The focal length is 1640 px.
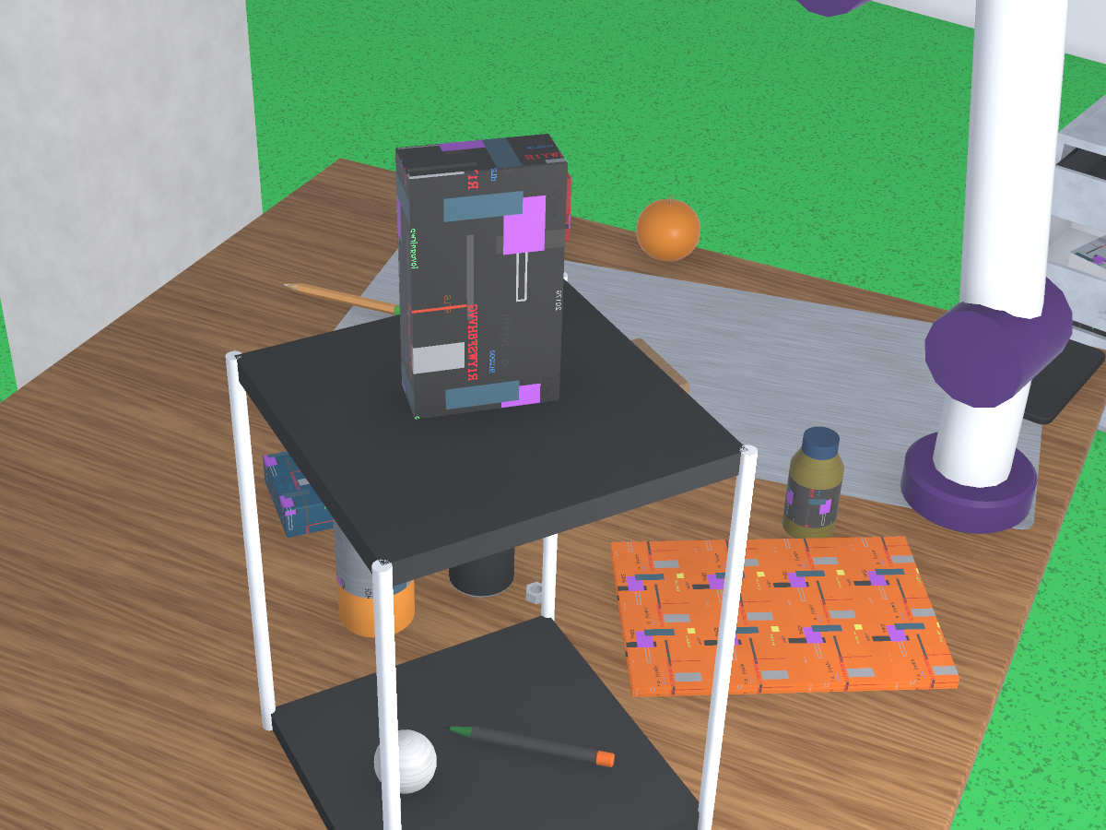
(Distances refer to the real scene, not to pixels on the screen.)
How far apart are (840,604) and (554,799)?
1.031 feet

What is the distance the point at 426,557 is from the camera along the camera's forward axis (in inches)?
34.05

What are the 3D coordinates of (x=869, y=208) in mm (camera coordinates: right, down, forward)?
(743, -484, 3840)

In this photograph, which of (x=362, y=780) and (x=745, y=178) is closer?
(x=362, y=780)

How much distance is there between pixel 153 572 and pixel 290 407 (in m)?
0.423

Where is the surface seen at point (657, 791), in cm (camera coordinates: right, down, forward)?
(7.2, 26.1, 113.2)

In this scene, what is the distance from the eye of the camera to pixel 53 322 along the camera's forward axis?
9.398ft

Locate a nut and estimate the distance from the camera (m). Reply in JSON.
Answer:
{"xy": [534, 592], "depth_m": 1.325}

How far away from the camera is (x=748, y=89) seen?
4394 millimetres

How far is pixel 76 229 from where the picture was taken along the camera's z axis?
2718mm

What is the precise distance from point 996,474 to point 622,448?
563mm

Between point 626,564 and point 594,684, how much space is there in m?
0.149

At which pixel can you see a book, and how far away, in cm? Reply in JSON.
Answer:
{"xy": [784, 617], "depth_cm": 129.3}

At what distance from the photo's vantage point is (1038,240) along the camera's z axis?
1279 millimetres

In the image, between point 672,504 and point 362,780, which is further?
point 672,504

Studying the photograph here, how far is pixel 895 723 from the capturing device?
3.990ft

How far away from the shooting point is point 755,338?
5.425ft

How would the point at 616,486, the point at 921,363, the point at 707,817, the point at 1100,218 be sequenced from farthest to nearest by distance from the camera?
the point at 1100,218 > the point at 921,363 > the point at 707,817 > the point at 616,486

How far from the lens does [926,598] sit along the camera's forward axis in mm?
1318
